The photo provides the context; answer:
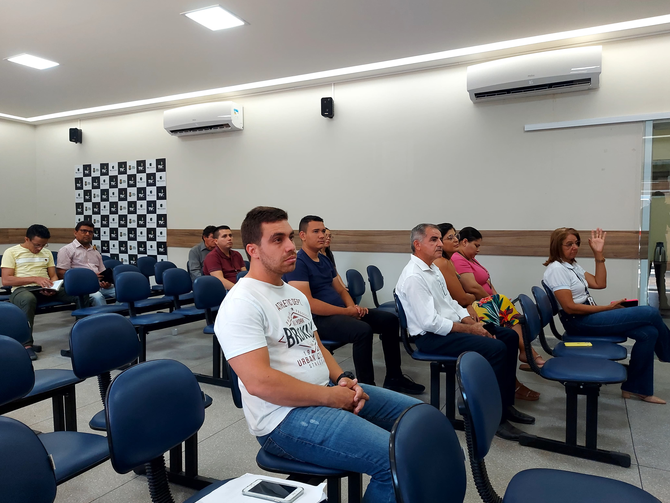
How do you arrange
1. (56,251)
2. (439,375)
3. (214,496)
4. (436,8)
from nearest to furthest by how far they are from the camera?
(214,496)
(439,375)
(436,8)
(56,251)

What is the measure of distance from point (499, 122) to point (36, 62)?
5.32 m

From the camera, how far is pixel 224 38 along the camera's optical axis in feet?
14.7

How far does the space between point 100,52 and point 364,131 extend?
3.10m

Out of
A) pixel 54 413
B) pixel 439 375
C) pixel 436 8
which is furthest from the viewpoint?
pixel 436 8

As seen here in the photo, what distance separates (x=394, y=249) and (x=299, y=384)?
13.7 feet

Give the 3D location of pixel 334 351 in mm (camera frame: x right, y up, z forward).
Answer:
(-1, -1006, 4569)

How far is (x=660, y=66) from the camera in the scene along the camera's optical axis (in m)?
4.40

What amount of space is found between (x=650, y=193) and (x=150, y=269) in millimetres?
6226

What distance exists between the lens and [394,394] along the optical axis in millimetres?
1845

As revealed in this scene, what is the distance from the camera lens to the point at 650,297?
177 inches

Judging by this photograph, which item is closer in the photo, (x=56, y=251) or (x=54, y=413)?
(x=54, y=413)

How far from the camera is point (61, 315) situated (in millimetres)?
6336

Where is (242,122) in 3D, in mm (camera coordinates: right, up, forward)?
(-1327, 1856, 6544)

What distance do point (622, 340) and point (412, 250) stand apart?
1.71m

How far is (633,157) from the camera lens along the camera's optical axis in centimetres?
453

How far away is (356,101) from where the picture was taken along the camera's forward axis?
5.80 m

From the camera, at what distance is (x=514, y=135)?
16.4 ft

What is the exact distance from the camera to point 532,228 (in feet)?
16.2

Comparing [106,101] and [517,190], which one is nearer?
[517,190]

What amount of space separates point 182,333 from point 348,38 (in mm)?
3736

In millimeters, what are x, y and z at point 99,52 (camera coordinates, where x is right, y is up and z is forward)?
(-2535, 2145, 4896)
